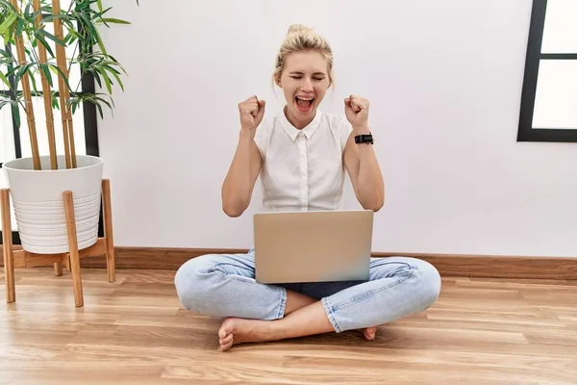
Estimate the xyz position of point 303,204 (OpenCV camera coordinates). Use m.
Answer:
(0.05, 0.04, 1.68)

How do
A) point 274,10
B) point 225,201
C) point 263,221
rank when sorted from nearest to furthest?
point 263,221, point 225,201, point 274,10

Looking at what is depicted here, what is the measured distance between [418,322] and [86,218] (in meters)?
1.25

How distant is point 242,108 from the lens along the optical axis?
1.58 meters

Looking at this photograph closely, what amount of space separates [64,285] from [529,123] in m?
1.95

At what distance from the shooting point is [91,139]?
211 centimetres

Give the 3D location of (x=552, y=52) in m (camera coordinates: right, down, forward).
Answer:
(1.03, -0.54, 1.97)

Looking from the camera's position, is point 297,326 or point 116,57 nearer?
point 297,326

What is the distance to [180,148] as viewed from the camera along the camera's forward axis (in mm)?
2104

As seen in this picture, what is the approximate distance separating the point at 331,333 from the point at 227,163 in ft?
2.76

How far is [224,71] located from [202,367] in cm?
115

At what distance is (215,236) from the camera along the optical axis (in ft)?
7.12

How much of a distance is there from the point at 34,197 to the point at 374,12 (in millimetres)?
1422

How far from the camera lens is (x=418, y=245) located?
84.0 inches

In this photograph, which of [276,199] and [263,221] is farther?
[276,199]

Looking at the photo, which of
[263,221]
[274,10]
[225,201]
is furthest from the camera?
[274,10]

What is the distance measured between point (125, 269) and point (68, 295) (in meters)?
0.32

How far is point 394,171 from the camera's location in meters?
2.07

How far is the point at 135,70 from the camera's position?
2.05 meters

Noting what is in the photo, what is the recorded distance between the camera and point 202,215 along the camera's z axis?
2.16 m

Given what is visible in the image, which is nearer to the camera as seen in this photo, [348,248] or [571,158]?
[348,248]

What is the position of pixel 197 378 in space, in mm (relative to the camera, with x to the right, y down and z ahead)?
(-244, 500, 1359)

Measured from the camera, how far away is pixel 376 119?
203cm
